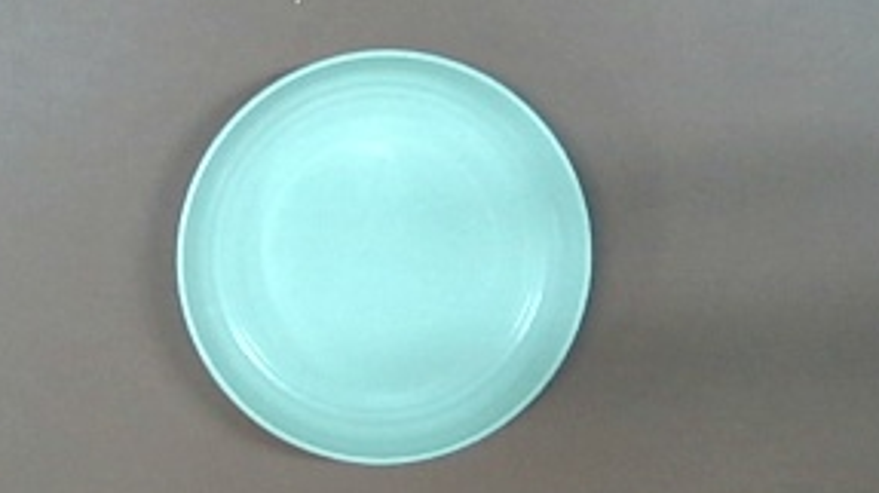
Exceeds 28 centimetres in width: the plate at (384, 234)? Return a boolean. False
